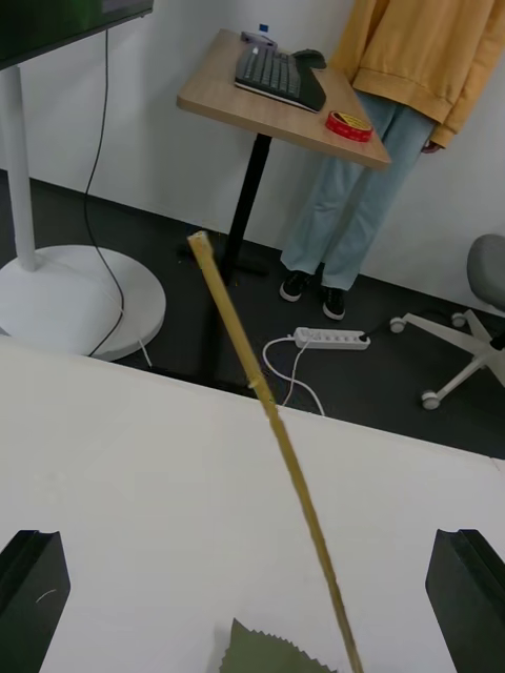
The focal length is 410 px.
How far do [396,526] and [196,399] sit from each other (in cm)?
18.4

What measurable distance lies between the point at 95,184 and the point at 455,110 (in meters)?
1.412

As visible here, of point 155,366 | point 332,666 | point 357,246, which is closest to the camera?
point 332,666

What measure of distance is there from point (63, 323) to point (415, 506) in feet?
3.883

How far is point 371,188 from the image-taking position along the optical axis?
4.927 ft

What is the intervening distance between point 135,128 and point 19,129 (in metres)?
0.650

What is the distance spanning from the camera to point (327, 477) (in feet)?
1.069

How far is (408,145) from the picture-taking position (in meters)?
1.369

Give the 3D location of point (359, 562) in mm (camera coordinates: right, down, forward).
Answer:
(76, 157, 285)

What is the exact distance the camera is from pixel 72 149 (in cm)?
168.7

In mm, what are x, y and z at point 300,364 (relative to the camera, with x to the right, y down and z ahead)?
(181, 100, 1493)

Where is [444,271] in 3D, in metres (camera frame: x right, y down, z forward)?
(0.933, -0.313, 1.972)

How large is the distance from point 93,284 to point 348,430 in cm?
124.8

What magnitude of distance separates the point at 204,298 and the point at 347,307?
0.645 meters

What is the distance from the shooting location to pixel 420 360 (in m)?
1.702

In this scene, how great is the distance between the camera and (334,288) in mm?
1764

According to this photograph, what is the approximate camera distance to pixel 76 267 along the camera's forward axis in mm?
1449

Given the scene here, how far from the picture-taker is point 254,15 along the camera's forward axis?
4.414ft

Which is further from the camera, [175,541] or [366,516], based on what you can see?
[366,516]

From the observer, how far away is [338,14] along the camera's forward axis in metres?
1.328

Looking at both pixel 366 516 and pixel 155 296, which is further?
pixel 155 296

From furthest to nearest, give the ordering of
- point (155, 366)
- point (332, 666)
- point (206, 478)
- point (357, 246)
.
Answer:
point (357, 246) → point (155, 366) → point (206, 478) → point (332, 666)

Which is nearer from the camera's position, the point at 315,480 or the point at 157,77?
the point at 315,480
